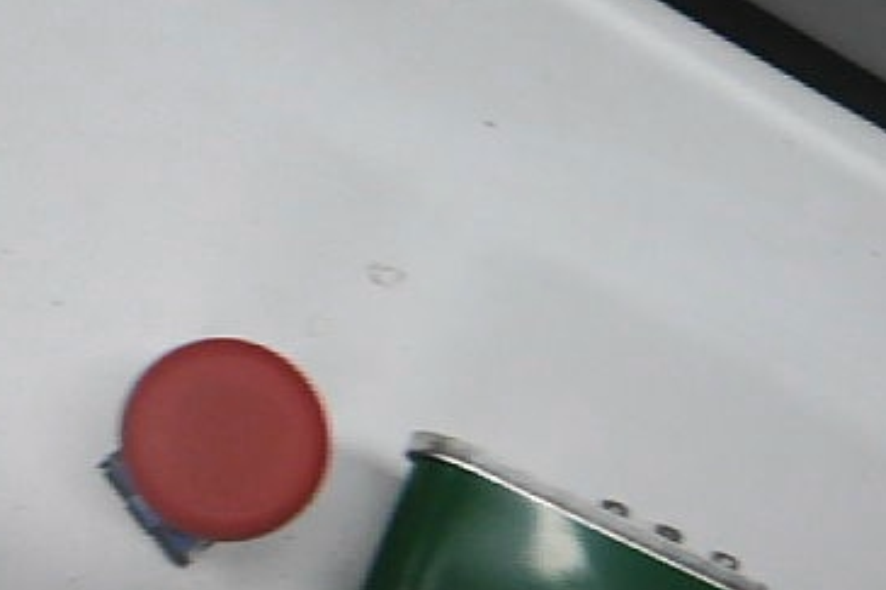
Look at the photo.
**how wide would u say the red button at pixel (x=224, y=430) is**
1.5 inches

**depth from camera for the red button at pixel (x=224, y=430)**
8.8 inches

